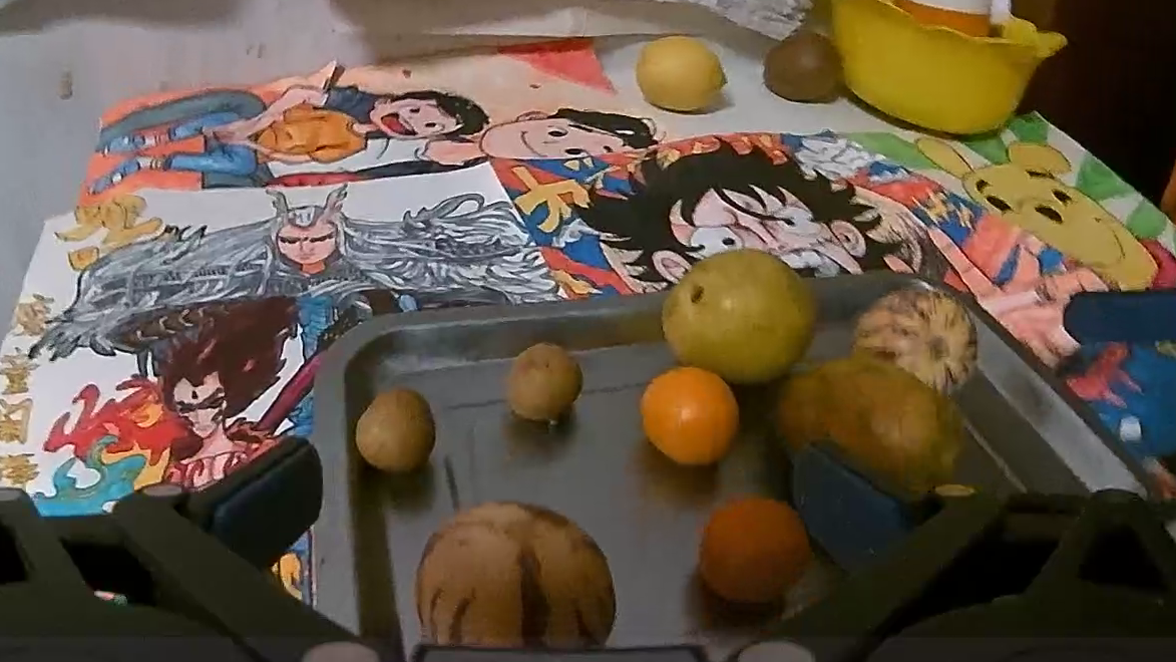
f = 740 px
Prompt: Does moving the small round brown fruit at 398,422 rightward, as the camera sees it, eat into the gap between it and the lemon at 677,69?
Response: yes

Prompt: Assuming x increases rightward, does the brown kiwi-like fruit at 804,65 have a larger x-coordinate than the image's centre pixel?
Response: yes

Prompt: As a shutter curtain closes across the frame starting from the right, which is hidden last, the small round brown fruit at 398,422 or the lemon?
Response: the small round brown fruit

Prompt: At the same range, which of the lemon or the small round brown fruit at 398,422 would return more points to a depth camera?
Response: the lemon

